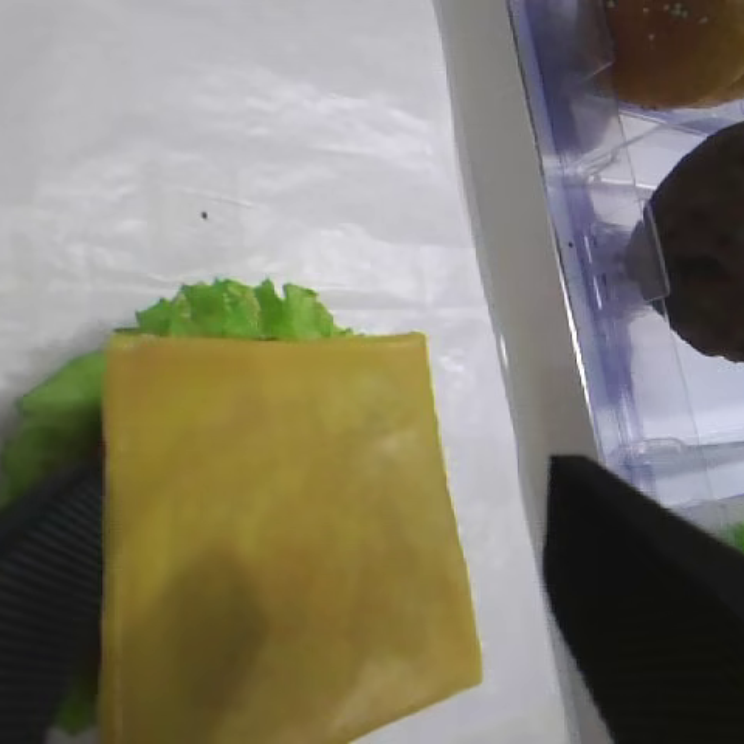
| in-plane offset from the gripper axis to the orange-yellow cheese | left: 10 mm and down: 21 mm |
| sensor-to-orange-yellow cheese distance | 153 mm |
